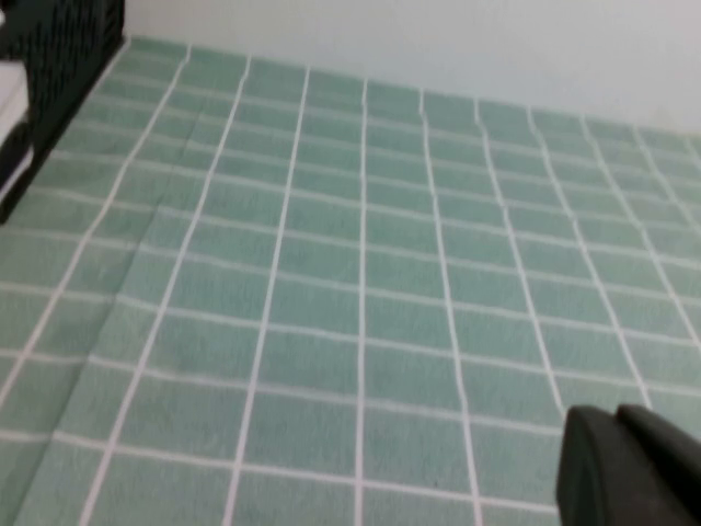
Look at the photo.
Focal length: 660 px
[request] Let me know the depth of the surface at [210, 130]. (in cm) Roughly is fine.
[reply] 44 cm
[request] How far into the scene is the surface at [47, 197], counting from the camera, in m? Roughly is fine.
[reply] 0.35 m
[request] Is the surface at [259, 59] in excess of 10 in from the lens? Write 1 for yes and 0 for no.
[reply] 1
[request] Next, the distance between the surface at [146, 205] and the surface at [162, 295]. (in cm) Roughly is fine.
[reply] 7 cm
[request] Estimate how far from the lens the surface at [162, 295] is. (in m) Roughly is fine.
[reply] 0.32 m
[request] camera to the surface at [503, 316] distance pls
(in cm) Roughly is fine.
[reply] 36 cm
